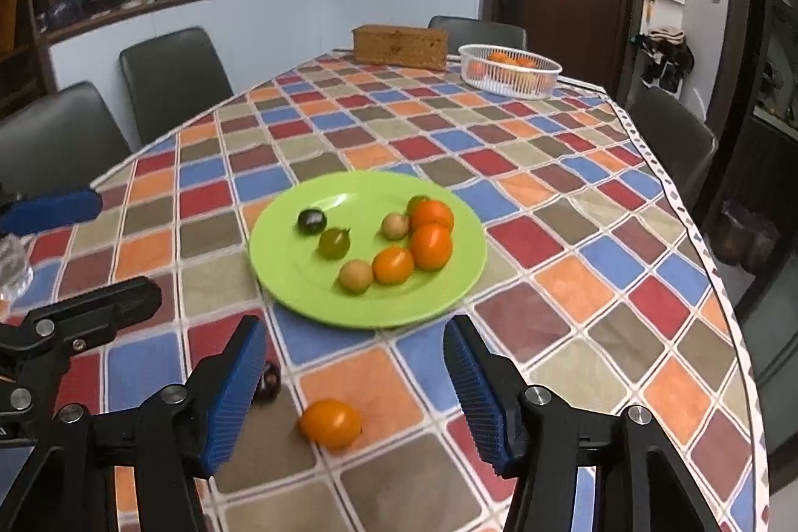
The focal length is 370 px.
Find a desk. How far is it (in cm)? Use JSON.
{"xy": [580, 143], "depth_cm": 57.0}
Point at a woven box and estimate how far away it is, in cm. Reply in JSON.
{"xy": [399, 46], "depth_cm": 91.4}
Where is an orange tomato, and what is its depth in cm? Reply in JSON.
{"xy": [392, 266], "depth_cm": 30.2}
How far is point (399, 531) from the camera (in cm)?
15.8
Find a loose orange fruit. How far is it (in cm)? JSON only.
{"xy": [331, 423], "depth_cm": 19.4}
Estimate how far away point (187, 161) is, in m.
0.521
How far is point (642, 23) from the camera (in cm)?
145.7
